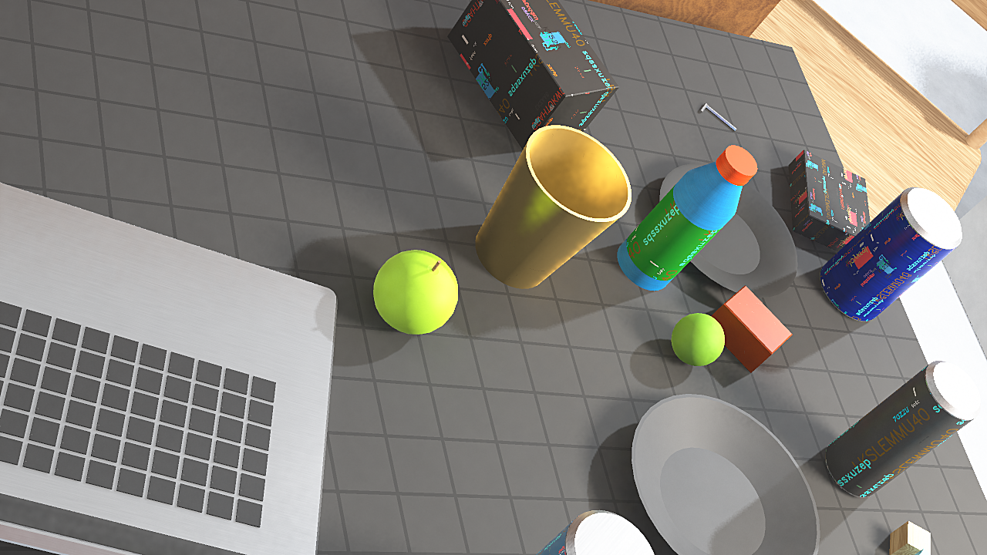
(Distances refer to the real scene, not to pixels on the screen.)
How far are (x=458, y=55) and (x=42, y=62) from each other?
378 mm

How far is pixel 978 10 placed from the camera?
249.6 cm

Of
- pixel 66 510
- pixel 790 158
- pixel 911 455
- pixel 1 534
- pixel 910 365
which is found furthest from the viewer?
pixel 790 158

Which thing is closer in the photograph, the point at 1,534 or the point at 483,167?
the point at 1,534

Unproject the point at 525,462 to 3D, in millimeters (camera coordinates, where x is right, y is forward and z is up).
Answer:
(23, 1131, -133)

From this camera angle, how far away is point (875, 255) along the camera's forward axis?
1.365 m

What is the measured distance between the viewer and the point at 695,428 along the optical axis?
4.003 ft

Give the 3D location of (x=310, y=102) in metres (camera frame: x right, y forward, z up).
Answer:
(-0.145, 1.241, 0.138)

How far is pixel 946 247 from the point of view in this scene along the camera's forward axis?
1.338 m

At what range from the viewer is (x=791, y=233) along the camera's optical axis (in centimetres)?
144.8

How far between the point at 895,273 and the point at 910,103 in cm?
130.7

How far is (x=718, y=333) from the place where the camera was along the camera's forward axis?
1251 mm

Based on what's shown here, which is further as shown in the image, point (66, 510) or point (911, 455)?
point (911, 455)

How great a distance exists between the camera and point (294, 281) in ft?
3.638

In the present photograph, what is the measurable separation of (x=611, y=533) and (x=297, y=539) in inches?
7.77

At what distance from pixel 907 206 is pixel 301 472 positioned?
60.7cm

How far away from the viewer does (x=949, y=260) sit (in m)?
3.196
